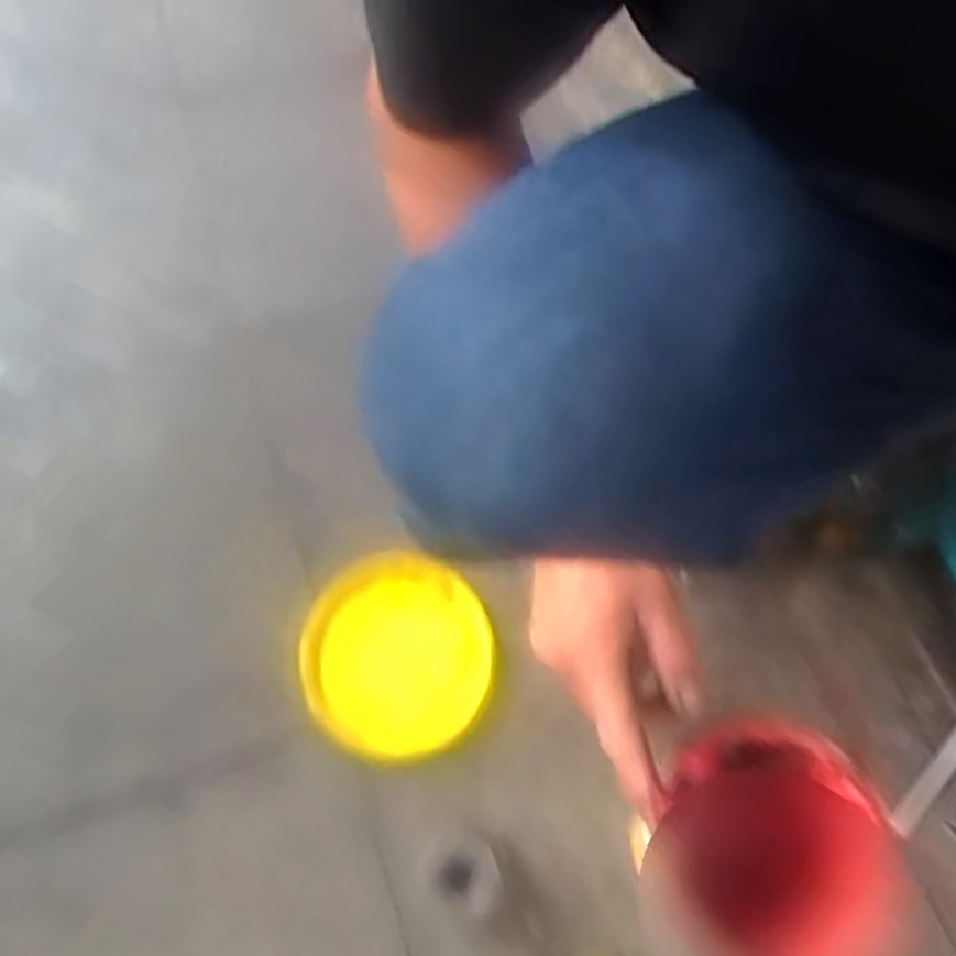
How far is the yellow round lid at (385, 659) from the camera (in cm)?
56.3
